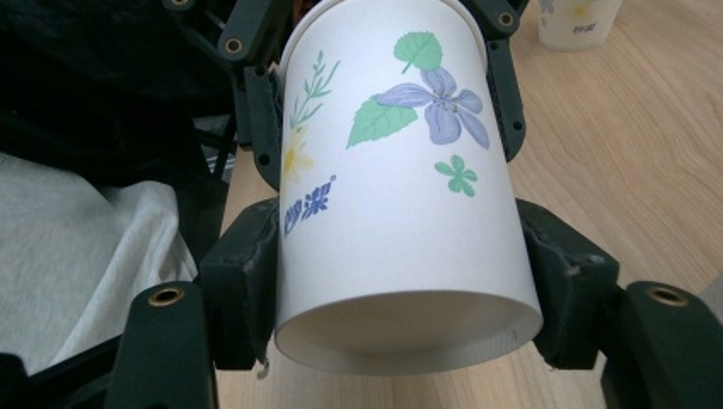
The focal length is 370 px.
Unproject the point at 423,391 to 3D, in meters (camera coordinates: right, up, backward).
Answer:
(0.031, -0.091, -0.179)

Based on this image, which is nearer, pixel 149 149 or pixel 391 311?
pixel 391 311

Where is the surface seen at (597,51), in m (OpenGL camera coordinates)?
(0.192, 0.123, -0.298)

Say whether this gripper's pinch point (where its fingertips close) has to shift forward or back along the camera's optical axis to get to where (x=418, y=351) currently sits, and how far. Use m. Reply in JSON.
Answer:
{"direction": "back", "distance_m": 0.026}

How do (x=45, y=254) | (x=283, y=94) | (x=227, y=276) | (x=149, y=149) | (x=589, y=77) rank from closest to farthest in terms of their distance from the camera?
(x=227, y=276) < (x=283, y=94) < (x=45, y=254) < (x=589, y=77) < (x=149, y=149)

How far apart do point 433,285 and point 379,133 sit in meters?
0.029

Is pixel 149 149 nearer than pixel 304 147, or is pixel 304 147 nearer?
pixel 304 147

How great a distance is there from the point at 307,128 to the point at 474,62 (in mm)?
44

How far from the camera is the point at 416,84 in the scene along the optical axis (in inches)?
2.92

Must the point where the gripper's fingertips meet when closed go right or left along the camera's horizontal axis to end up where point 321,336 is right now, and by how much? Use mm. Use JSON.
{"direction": "left", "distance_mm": 17}

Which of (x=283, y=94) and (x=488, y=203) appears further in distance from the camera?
(x=283, y=94)

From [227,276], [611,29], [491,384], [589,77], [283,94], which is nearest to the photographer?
[227,276]

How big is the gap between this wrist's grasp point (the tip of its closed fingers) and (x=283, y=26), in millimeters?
75

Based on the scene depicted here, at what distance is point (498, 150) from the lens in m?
0.078

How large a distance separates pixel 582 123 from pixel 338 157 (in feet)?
0.821

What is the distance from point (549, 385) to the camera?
16.7 centimetres

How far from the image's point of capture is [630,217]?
0.677 feet

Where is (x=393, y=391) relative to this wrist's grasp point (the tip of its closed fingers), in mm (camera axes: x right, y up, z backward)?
(7, -86, -70)

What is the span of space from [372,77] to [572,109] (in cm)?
24.7

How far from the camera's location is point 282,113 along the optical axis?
114 millimetres

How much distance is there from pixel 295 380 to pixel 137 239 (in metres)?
0.145

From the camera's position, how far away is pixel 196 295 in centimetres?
6.4

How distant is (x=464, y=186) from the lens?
6.5cm

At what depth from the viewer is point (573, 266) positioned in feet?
0.212

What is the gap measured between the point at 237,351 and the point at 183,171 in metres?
0.366

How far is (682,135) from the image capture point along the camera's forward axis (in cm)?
23.0

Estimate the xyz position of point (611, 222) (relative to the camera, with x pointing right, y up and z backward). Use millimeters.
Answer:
(141, -10, -207)
